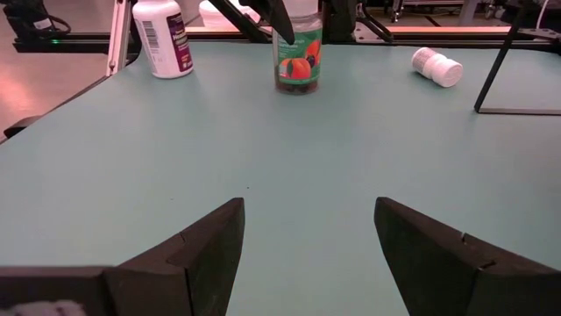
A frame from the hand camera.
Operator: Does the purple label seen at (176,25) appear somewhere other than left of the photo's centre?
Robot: no
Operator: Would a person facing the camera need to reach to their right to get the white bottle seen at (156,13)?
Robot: yes
